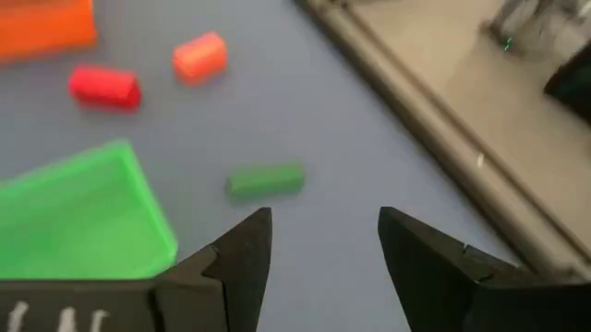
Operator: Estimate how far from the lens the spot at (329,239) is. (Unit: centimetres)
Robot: approximately 28.9 cm
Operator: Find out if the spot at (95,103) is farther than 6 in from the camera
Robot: yes
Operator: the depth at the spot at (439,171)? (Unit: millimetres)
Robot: approximately 351 mm
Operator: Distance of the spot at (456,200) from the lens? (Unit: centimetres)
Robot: approximately 33.3 cm
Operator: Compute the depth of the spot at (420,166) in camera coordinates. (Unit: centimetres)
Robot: approximately 35.1 cm
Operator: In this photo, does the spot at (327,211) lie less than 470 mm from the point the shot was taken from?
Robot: yes
